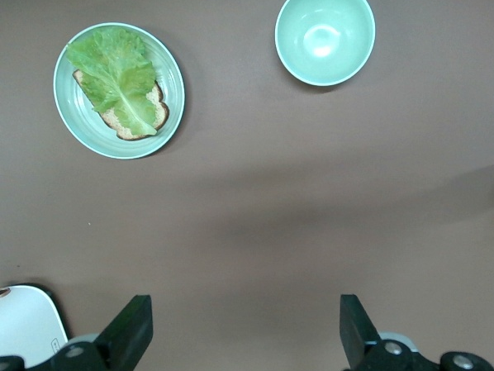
[request] Left or right of the gripper: the light-blue cup at pixel x=325, y=21?
[reply] Should be right.
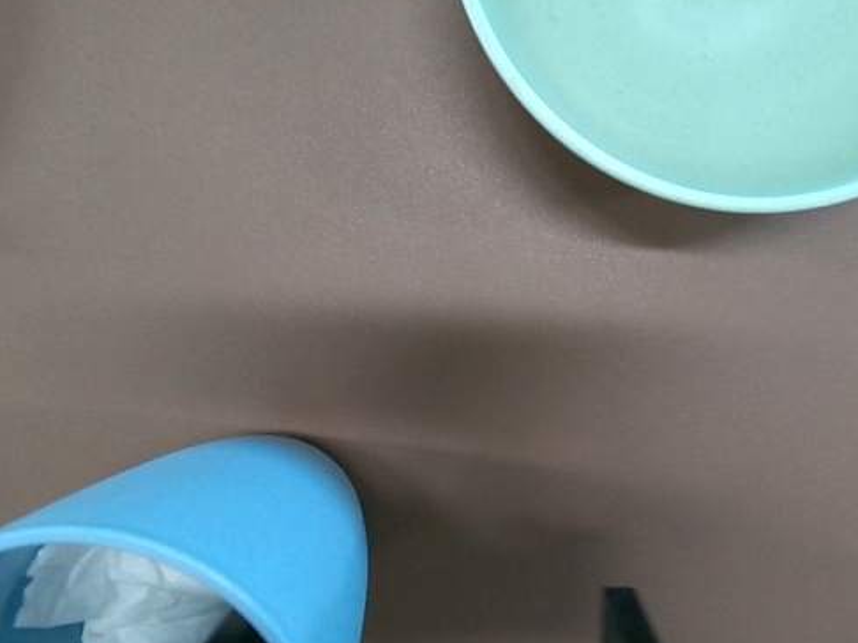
[request] Left or right of the gripper: the light-blue cup at pixel x=253, y=514?
[reply] Should be left.
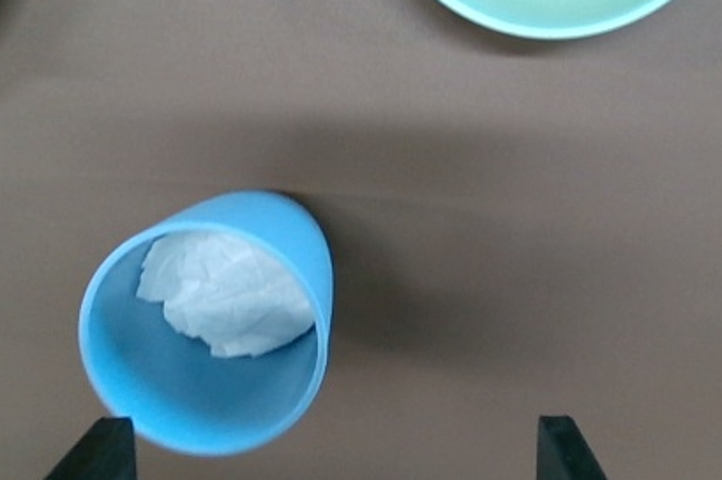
[request] Left or right of the gripper: the light-blue cup at pixel x=193, y=403?
[reply] Should be left.
